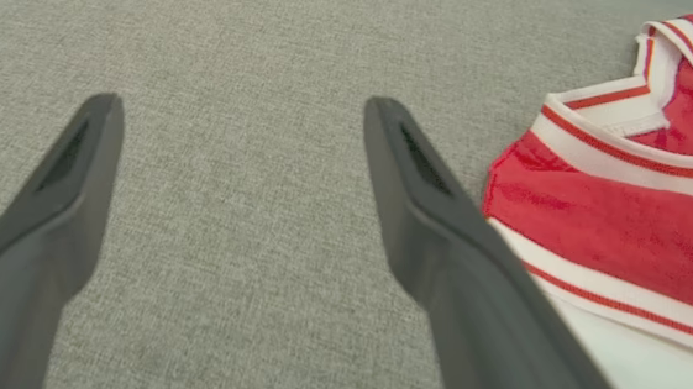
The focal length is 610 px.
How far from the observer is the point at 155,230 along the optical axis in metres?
0.199

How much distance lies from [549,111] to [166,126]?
5.95 inches

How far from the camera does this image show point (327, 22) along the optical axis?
298 millimetres

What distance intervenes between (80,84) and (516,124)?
186 mm

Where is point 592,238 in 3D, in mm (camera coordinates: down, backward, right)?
(13, -226, 81)

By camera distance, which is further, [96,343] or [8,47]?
[8,47]

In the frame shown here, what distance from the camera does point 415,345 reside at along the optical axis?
7.69 inches

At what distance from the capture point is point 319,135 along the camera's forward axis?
0.242 meters

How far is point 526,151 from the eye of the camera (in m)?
0.250

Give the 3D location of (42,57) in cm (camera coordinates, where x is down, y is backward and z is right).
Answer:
(-5.9, -24.4, -13.4)

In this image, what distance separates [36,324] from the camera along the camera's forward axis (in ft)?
0.228

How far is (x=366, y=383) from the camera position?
185mm

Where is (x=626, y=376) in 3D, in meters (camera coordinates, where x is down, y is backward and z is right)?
(0.050, -0.197, 0.077)

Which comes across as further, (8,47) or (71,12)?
(71,12)

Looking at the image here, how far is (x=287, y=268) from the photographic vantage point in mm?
201

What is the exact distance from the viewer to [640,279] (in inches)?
8.69

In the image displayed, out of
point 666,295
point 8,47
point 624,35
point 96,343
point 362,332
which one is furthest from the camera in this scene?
point 624,35

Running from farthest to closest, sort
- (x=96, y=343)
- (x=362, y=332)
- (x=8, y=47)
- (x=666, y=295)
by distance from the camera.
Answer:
(x=8, y=47) → (x=666, y=295) → (x=362, y=332) → (x=96, y=343)

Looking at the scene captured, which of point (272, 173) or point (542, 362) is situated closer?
point (542, 362)

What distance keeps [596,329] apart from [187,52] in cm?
18.6

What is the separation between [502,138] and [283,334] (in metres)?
0.129

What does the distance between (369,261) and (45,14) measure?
19.7 centimetres

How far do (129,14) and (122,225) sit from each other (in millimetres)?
131
